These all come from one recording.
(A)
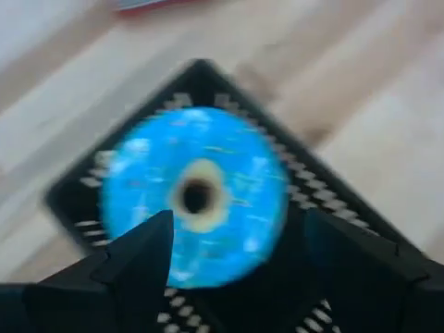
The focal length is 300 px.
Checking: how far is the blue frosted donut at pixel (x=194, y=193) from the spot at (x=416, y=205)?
15.4 cm
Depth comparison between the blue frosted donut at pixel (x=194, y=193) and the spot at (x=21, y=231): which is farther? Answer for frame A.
The spot at (x=21, y=231)
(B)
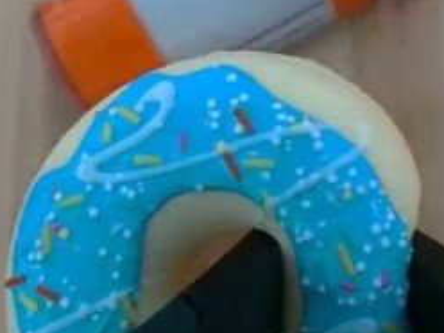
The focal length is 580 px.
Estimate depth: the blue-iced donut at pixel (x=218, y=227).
9.0 cm
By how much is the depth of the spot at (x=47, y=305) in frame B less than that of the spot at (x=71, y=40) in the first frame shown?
14.0 cm
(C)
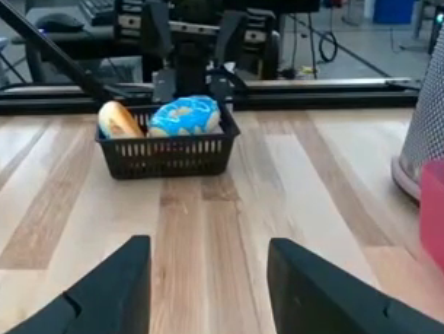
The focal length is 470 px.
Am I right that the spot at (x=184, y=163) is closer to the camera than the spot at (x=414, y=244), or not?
No
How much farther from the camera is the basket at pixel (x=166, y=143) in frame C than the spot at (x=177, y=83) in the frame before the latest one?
41.6 cm
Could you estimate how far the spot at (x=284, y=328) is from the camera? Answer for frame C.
9.4 cm
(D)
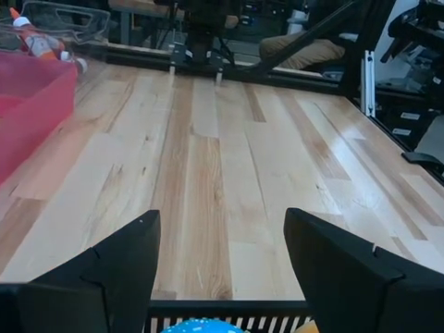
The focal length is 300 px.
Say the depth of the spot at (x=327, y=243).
8.1 cm
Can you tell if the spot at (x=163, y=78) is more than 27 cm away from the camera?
Yes
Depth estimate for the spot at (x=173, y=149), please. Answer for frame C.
51.1 cm
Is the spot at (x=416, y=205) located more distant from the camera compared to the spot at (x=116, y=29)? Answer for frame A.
No
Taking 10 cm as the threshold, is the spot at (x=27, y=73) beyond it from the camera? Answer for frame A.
Yes
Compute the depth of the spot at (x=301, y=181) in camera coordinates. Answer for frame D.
39.5 cm
